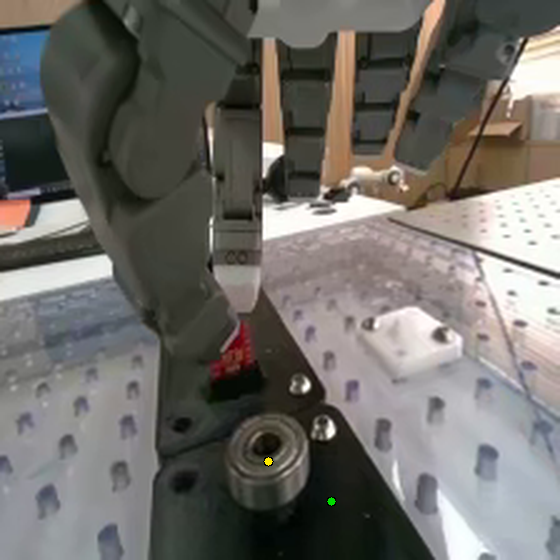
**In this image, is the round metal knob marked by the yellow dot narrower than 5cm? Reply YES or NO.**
YES

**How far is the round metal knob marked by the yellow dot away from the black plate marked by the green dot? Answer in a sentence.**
The segment joining the round metal knob marked by the yellow dot and the black plate marked by the green dot has a length of 2.1cm.

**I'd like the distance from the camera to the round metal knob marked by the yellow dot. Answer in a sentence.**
Looking through the camera, the round metal knob marked by the yellow dot is about 9.2cm away.

